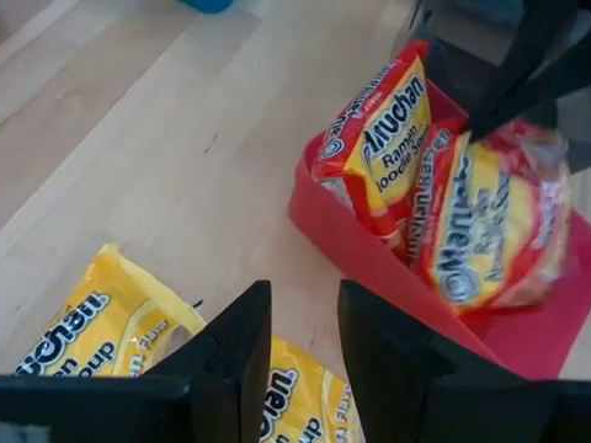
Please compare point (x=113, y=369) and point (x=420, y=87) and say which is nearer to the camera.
Point (x=113, y=369).
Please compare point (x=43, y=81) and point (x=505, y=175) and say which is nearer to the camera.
Point (x=505, y=175).
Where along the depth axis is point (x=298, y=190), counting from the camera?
248 mm.
